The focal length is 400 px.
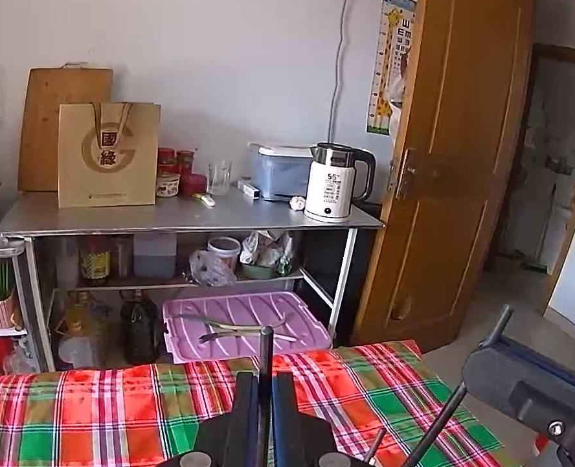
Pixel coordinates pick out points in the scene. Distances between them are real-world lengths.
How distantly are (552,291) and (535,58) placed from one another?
1.94 metres

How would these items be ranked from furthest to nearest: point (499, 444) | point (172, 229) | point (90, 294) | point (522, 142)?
point (522, 142)
point (90, 294)
point (172, 229)
point (499, 444)

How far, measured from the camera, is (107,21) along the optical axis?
117.1 cm

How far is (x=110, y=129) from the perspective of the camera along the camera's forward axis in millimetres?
1065

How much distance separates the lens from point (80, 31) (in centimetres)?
114.1

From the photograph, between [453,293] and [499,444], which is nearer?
[499,444]

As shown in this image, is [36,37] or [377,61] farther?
[377,61]

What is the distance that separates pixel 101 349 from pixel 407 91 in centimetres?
144.1

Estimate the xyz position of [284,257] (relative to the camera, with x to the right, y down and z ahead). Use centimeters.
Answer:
(-1.2, 9.7, 160.5)

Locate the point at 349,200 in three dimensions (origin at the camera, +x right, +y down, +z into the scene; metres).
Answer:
(0.202, -0.109, 1.283)

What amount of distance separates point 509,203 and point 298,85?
100.01 inches

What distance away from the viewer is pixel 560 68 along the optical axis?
8.608 feet

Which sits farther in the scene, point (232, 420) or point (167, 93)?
point (167, 93)

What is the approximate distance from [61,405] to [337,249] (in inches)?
44.68

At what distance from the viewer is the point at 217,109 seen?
144.9 cm

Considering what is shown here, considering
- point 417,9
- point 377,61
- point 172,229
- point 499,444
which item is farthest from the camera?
point 377,61

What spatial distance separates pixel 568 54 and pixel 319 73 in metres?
2.26

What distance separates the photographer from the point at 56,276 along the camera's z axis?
1242 mm

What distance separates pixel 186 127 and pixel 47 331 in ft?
2.86

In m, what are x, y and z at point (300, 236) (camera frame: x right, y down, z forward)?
(0.053, 0.014, 1.680)

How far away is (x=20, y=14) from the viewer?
1.01m

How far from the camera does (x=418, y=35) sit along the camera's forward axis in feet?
3.84

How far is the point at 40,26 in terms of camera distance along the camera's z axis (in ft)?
3.50
